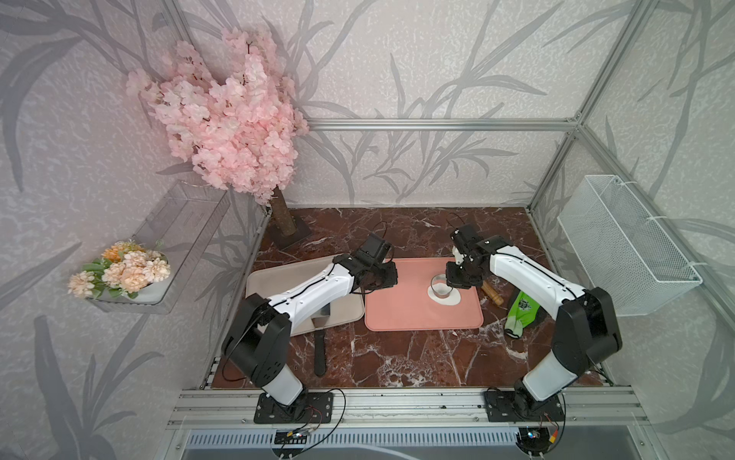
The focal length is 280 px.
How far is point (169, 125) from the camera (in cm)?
60.9
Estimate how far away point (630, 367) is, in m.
0.78
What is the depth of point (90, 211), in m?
0.54
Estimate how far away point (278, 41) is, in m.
0.79
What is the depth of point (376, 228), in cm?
116.0
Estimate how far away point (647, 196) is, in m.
0.73
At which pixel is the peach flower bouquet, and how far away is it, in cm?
(127, 268), 50.3 cm
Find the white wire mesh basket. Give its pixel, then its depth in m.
(641, 271), 0.609 m
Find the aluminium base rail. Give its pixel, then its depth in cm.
(194, 408), 76.6 cm
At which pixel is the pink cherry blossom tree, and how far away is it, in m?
(241, 130), 0.700 m
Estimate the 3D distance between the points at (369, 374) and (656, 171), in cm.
92.8
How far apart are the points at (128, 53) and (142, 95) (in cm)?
10.3
